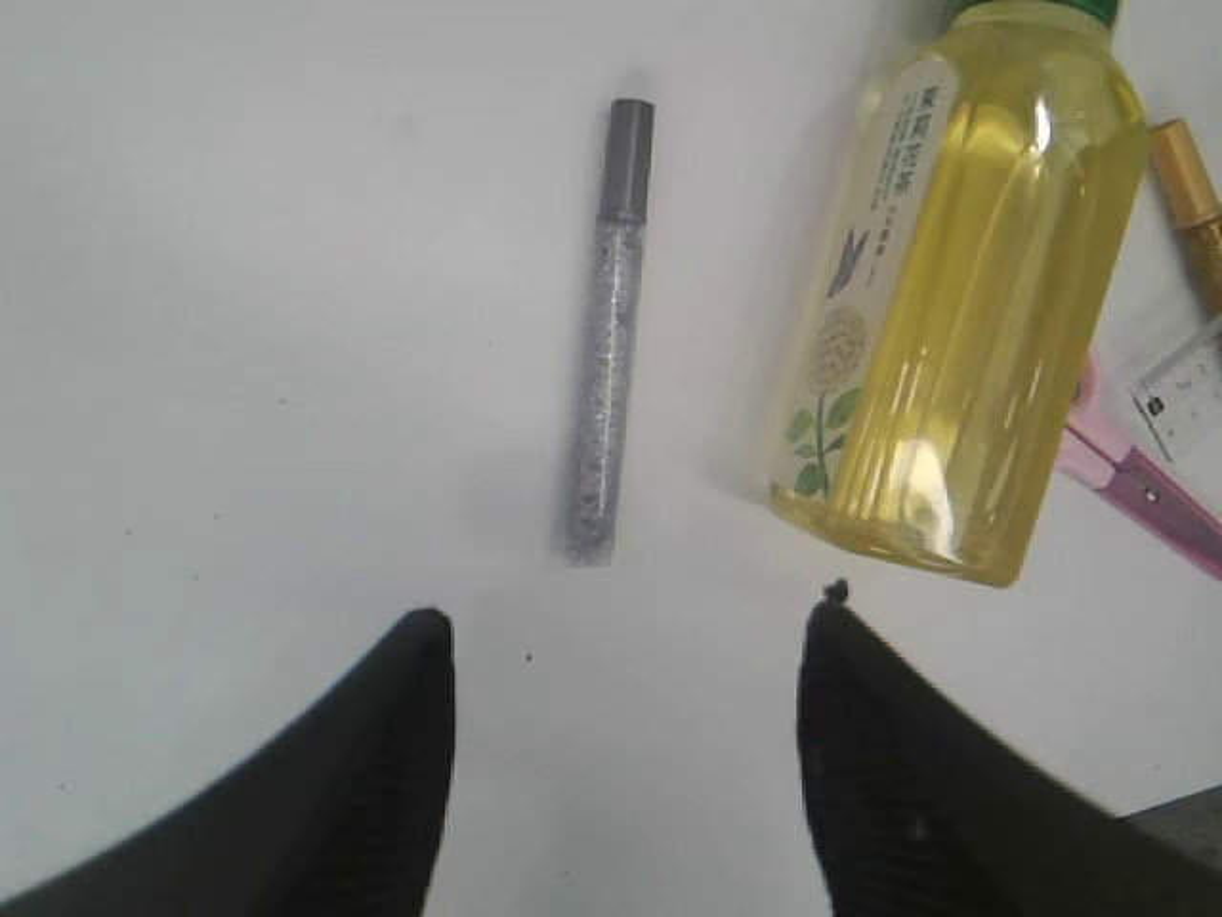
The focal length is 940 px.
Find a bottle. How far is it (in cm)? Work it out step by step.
Position in the image: (1003, 151)
Endpoints: (841, 231), (1099, 310)
Apparent size = √((1099 − 841)² + (310 − 231)²) = 270 px
True size ≈ 6.7 cm
Distance from the camera = focal length × true size ÷ apparent size = 940 × 6.7 ÷ 270 = 23.3 cm
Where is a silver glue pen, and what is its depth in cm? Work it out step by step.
Position in the image: (600, 430)
Endpoints: (586, 565), (635, 100)
Apparent size = √((635 − 586)² + (565 − 100)²) = 468 px
True size ≈ 12.8 cm
Distance from the camera = focal length × true size ÷ apparent size = 940 × 12.8 ÷ 468 = 25.7 cm
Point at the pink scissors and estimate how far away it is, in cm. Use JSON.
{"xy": [1100, 457], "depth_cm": 29.8}
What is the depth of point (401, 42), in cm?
24.8
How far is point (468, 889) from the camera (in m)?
0.277
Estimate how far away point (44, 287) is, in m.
0.237
